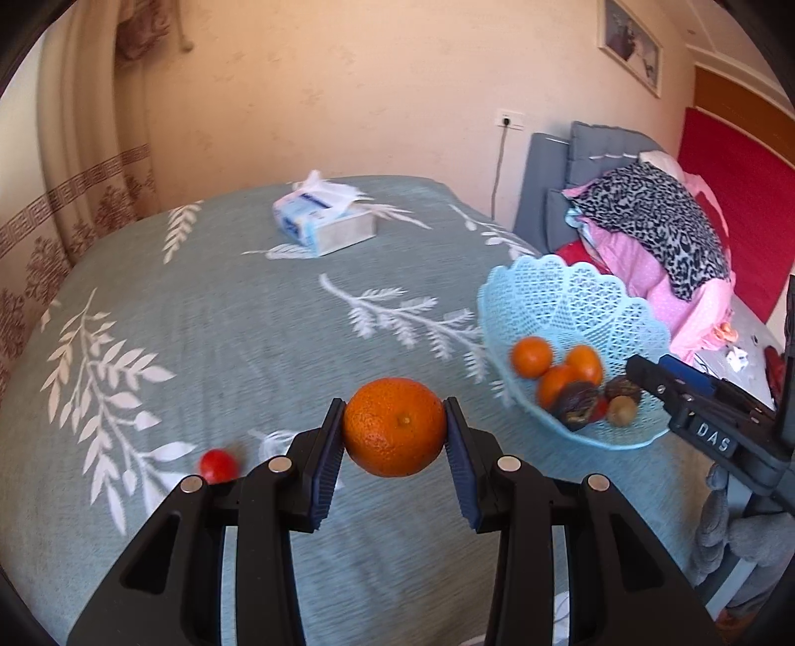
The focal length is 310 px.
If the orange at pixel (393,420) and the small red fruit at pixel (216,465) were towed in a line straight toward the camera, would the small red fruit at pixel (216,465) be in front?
no
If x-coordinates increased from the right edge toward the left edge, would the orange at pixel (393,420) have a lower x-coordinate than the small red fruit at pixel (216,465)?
yes
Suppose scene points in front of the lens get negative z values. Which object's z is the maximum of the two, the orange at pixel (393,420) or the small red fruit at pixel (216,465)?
the orange
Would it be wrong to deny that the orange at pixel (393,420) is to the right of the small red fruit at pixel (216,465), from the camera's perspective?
yes
